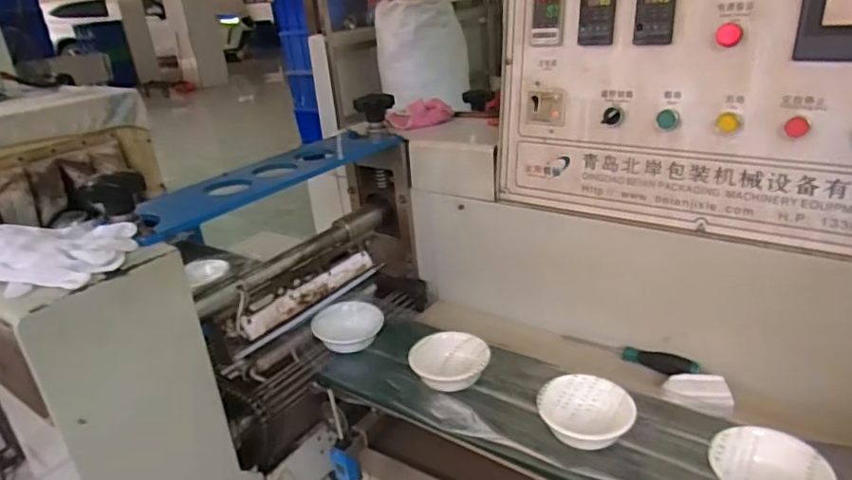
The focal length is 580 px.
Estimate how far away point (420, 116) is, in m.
1.134
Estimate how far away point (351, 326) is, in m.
0.934
